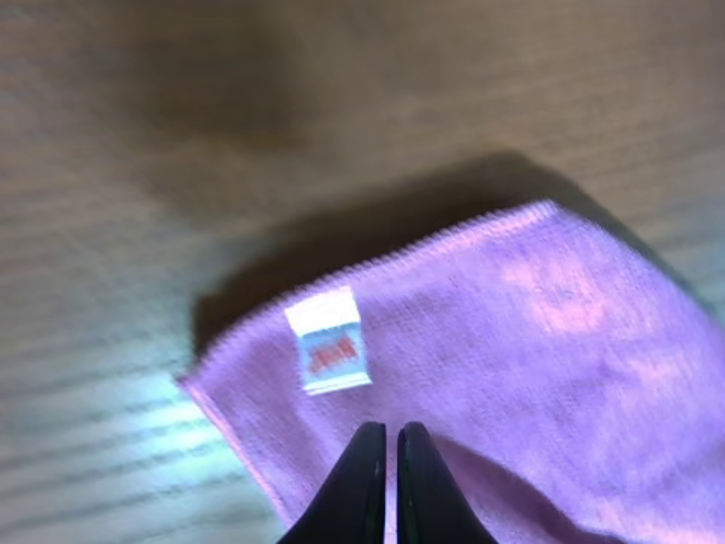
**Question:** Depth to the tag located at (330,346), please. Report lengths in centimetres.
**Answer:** about 16.1 cm

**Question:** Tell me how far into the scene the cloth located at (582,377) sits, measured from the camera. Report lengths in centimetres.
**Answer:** about 18.8 cm

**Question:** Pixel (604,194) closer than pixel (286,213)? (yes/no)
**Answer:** no

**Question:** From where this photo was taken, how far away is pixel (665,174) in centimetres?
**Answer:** about 17.6 cm

